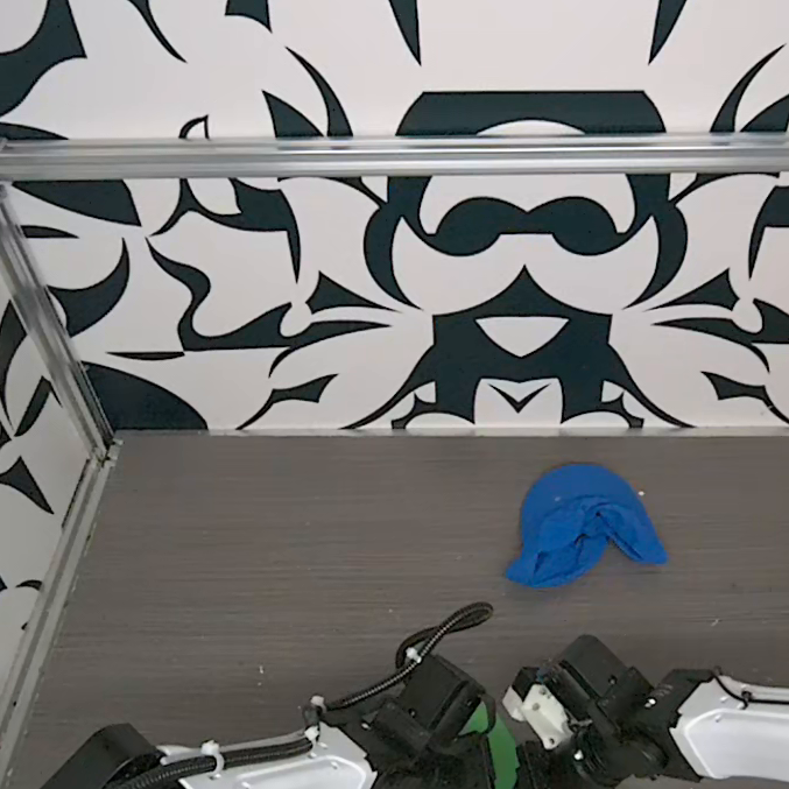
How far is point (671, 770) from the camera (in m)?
0.691
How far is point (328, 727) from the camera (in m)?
0.657
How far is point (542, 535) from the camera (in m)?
1.056
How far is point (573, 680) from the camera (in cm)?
75.2
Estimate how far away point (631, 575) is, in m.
1.083
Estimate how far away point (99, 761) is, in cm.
48.4
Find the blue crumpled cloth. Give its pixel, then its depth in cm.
(565, 523), 106.8 cm
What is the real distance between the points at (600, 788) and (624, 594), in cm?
34.3
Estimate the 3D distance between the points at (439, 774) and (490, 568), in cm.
36.3
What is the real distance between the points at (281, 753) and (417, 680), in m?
0.171
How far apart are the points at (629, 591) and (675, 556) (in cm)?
7.6
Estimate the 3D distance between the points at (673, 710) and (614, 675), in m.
0.086
